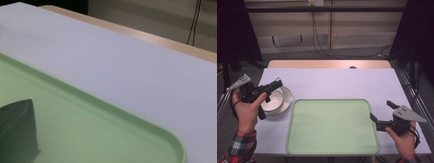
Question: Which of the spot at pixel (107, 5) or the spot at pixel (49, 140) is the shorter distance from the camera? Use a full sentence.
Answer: Of the spot at pixel (107, 5) and the spot at pixel (49, 140), the shallower in depth is the spot at pixel (49, 140).

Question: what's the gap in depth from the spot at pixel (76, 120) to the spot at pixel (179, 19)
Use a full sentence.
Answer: The offset in depth of the spot at pixel (179, 19) relative to the spot at pixel (76, 120) is 116.6 centimetres.

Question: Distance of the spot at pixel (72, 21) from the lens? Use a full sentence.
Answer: The picture puts the spot at pixel (72, 21) at a depth of 56.3 centimetres.

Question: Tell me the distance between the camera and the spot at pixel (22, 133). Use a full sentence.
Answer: The spot at pixel (22, 133) lies at roughly 8.0 centimetres from the camera.

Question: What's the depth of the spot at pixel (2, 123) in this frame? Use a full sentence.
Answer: The estimated depth of the spot at pixel (2, 123) from the camera is 7.3 centimetres.

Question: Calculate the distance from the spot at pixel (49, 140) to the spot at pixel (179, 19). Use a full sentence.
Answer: The real-world distance between the spot at pixel (49, 140) and the spot at pixel (179, 19) is approximately 136.6 centimetres.

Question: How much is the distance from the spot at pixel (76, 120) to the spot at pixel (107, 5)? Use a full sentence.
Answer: The spot at pixel (107, 5) lies at a distance from the spot at pixel (76, 120) of about 152.6 centimetres.

